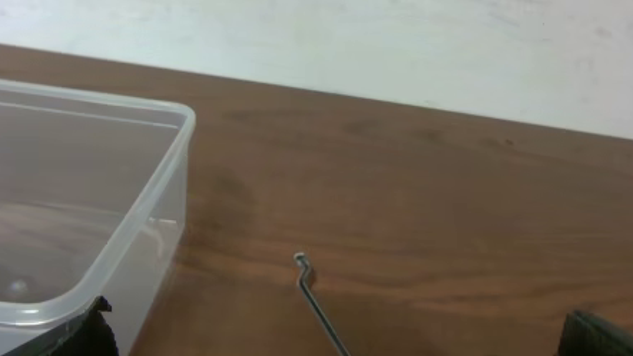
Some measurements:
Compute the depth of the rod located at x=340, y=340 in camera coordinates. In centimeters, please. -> Approx. 29.5 centimeters
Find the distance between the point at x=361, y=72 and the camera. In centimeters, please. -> Approx. 58.6 centimeters
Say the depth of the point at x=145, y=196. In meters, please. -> Approx. 0.235 meters
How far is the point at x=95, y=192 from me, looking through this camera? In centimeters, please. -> Approx. 35.7 centimeters
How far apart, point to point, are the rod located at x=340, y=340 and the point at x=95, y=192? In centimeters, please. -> Approx. 21.4 centimeters
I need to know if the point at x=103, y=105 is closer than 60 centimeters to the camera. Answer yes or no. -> Yes
